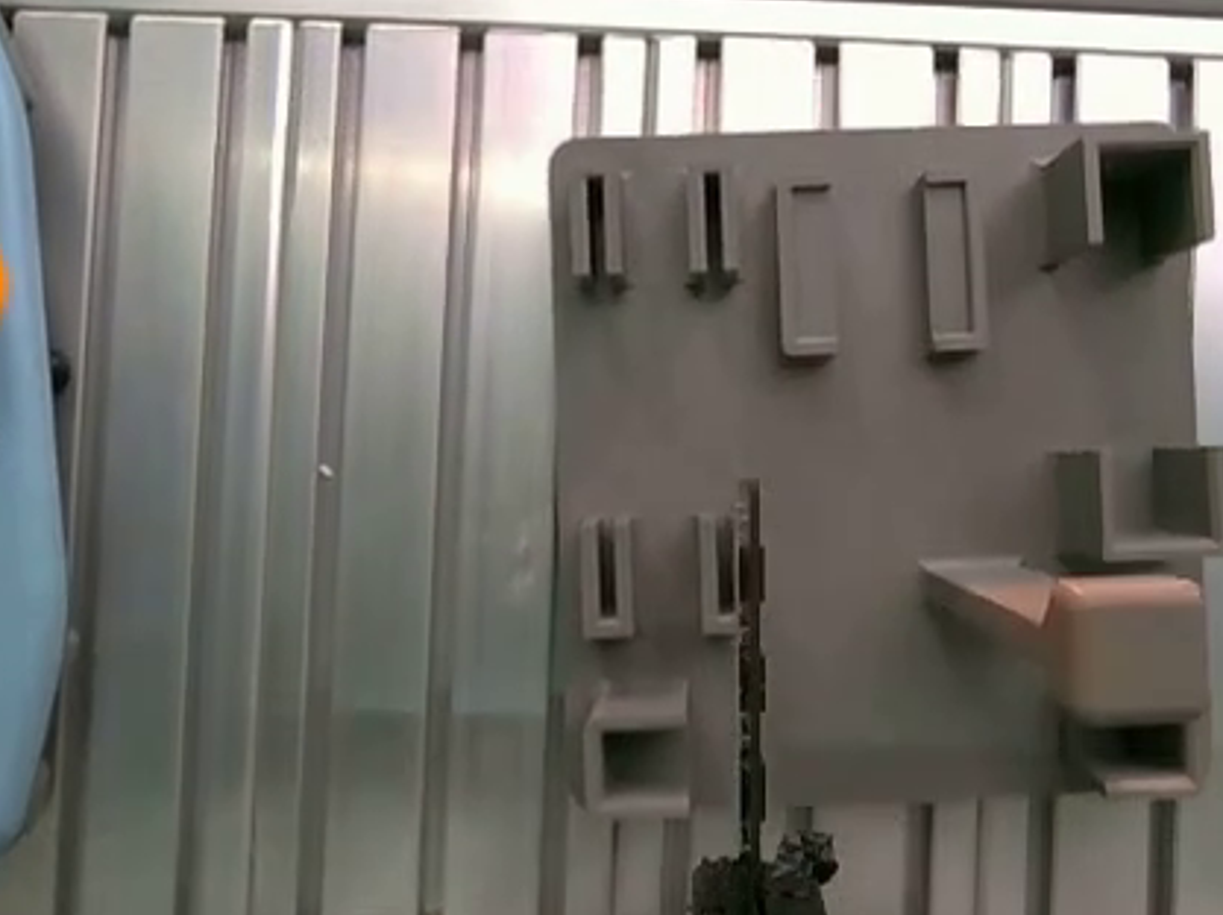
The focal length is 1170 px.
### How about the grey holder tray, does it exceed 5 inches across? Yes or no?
Yes.

